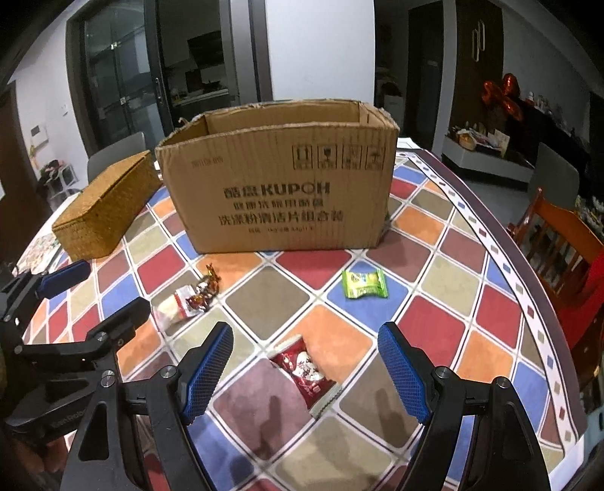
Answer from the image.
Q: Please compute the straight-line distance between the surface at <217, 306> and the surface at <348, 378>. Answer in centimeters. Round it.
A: 15
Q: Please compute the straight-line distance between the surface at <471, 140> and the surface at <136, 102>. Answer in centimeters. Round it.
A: 390
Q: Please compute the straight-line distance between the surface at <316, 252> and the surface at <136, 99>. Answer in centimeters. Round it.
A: 346
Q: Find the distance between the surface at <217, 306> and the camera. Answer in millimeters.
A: 229
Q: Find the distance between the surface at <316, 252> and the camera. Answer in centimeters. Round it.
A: 28
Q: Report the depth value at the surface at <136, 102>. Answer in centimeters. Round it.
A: 190
